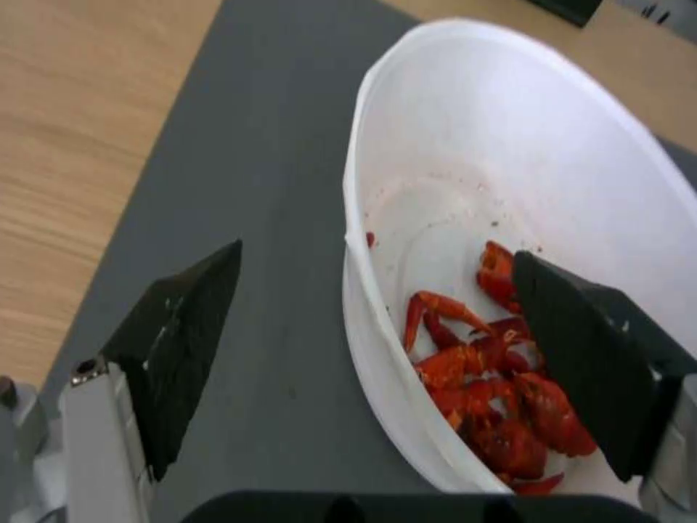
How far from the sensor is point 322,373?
0.690 ft

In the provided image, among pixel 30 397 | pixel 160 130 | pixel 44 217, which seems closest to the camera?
pixel 30 397

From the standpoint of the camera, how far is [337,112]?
0.297 m

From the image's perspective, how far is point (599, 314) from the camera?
0.084 metres

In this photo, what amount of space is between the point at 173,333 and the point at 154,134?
201mm

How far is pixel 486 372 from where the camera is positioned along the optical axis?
21.7cm

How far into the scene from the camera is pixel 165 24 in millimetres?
285

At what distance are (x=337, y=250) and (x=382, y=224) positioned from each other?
34 mm

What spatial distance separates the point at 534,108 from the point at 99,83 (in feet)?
1.005

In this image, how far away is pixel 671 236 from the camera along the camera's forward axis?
213 millimetres

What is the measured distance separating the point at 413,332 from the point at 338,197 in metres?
0.096

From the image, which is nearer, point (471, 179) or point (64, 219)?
point (64, 219)

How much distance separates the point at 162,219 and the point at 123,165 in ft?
0.132

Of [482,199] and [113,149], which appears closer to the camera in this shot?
[113,149]

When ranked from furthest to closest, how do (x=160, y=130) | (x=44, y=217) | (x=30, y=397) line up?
(x=160, y=130) > (x=44, y=217) > (x=30, y=397)

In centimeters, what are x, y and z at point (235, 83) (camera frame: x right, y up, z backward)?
(-8.8, 10.8, -27.9)

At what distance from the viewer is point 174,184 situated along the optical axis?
23.2cm

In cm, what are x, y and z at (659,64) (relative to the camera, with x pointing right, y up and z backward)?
(48.6, 23.5, -54.0)

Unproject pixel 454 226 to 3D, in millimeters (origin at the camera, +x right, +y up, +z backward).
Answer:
(81, 22, -263)

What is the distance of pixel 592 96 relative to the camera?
0.748 feet

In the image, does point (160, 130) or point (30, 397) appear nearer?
point (30, 397)

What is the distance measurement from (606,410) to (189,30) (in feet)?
1.080

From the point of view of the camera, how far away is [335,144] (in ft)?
0.929
